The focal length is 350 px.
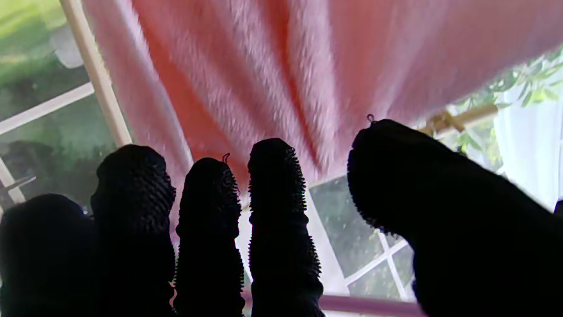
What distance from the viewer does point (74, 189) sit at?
1.307 ft

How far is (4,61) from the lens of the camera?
35.7 cm

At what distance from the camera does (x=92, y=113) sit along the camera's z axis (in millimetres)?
397

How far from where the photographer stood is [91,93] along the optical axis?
0.395 metres

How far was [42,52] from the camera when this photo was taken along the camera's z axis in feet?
1.219

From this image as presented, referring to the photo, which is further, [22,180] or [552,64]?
[552,64]

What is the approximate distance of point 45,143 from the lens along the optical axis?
0.381 metres

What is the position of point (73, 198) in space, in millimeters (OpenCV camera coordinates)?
(-260, 50, 399)

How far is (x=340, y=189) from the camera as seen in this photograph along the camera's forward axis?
535mm

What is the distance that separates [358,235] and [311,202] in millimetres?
96

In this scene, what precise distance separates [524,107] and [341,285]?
46.3cm

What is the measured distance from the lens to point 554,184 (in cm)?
77.6

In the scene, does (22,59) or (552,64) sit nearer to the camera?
(22,59)

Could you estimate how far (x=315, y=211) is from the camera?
1.709 ft

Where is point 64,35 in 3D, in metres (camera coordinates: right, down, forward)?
(-0.253, -0.145, 0.379)

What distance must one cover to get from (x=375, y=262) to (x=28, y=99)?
53.3 centimetres

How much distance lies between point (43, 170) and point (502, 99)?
2.432 ft

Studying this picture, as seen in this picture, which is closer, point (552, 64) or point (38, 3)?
point (38, 3)

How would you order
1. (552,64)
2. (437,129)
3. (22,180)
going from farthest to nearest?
1. (552,64)
2. (22,180)
3. (437,129)

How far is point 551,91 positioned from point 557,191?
21.0cm

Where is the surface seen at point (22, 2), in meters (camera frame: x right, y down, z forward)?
(-0.292, -0.179, 0.360)

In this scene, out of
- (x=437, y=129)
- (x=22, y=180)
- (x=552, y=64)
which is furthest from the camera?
(x=552, y=64)

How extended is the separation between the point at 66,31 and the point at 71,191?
7.54 inches
